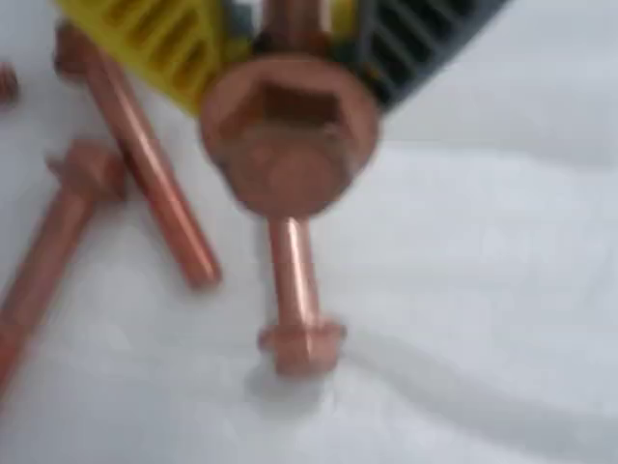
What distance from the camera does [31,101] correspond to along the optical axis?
0.203 metres

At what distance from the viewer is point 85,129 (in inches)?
8.04

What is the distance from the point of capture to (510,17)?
191 mm

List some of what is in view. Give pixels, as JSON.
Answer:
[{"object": "copper bolt", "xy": [288, 145]}]

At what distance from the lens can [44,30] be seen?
19.5cm
